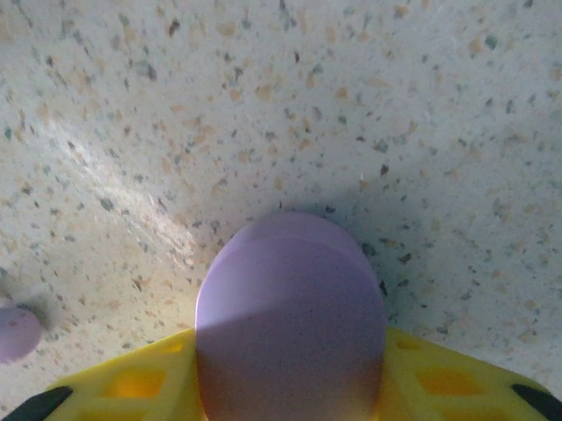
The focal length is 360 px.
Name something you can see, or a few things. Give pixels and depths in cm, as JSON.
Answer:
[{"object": "purple oval charging case", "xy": [291, 312], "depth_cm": 7.2}]

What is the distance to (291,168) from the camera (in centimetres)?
9.0

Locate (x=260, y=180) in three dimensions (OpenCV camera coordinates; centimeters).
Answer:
(-0.5, -0.8, 9.1)

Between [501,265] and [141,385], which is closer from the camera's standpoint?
[141,385]

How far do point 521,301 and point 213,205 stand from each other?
8.4 centimetres

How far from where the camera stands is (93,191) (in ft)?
0.316

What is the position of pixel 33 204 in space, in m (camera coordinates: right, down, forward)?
(-0.068, -0.002, 0.099)

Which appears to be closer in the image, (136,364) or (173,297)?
(136,364)

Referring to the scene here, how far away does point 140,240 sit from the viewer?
3.89 inches

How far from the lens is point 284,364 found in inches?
2.90

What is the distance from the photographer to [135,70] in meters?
0.087

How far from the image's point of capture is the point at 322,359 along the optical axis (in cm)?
7.3

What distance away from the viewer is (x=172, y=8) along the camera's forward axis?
0.082 meters

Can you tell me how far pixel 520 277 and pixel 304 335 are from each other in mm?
60

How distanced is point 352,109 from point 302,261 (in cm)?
3.8

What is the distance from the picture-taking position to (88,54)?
8.7 cm

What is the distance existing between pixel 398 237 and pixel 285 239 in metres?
0.035

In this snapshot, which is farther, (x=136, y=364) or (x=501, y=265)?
(x=501, y=265)
